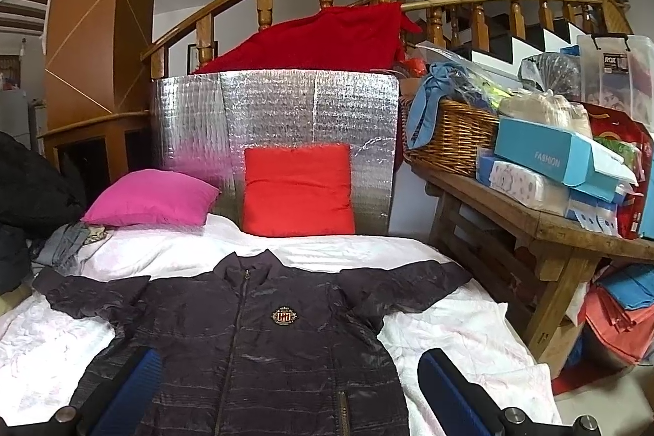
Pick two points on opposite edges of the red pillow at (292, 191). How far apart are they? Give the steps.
Actual size ≈ 40.3 cm
Opposite edges: (242, 193), (351, 189)
Apparent size = sqrt((351 - 242)^2 + (193 - 189)^2) = 109 px
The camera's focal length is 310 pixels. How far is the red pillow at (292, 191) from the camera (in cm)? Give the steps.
Distance from the camera = focal length * actual size / apparent size = 310 * 40.3 / 109 = 114.6 cm
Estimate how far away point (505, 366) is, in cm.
43.4
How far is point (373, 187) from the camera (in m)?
1.206
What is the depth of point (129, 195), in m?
0.828
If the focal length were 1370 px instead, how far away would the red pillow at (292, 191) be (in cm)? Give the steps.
Distance from the camera = focal length * actual size / apparent size = 1370 * 40.3 / 109 = 506.5 cm
